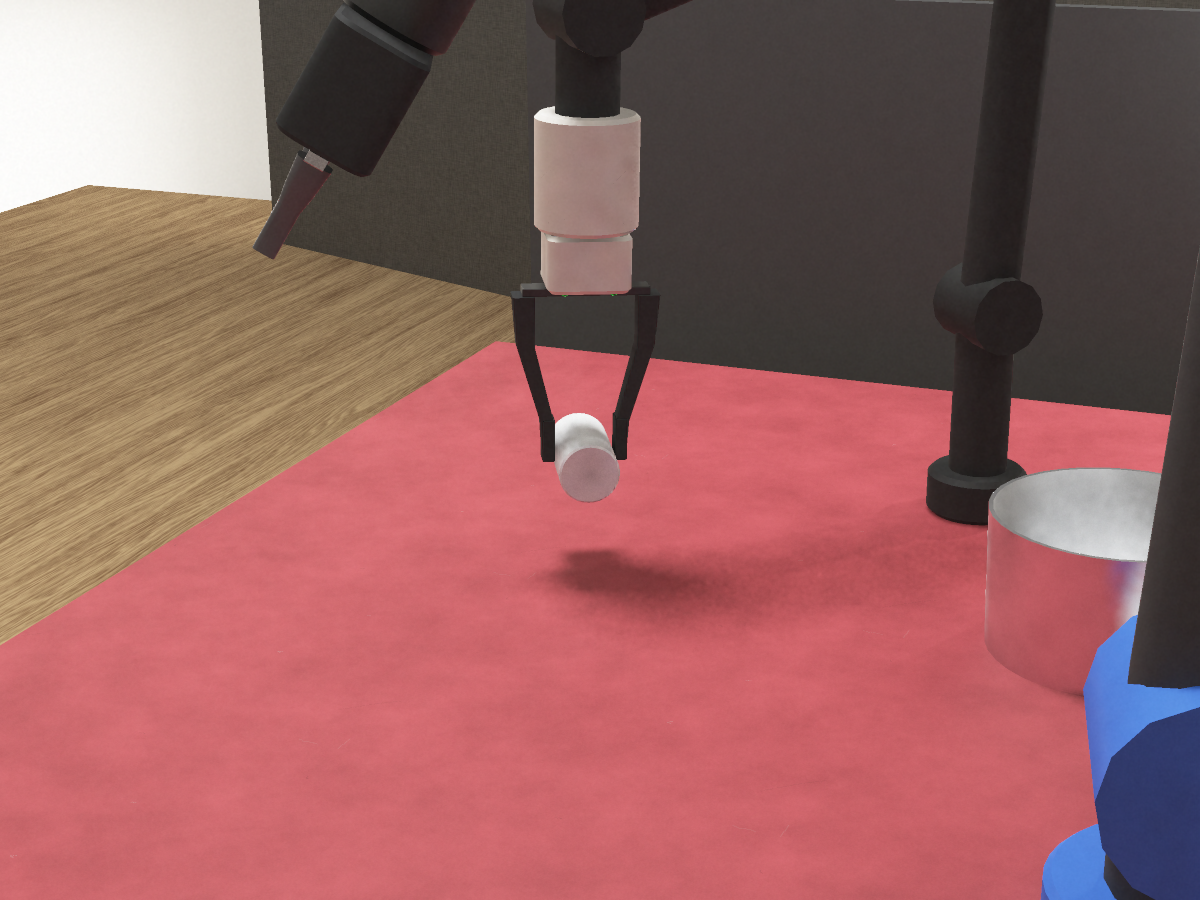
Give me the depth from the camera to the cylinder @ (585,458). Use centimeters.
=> 136 cm
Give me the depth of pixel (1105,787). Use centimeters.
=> 88 cm
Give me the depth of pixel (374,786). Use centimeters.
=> 112 cm
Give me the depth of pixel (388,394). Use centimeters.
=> 475 cm
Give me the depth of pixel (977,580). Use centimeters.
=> 140 cm
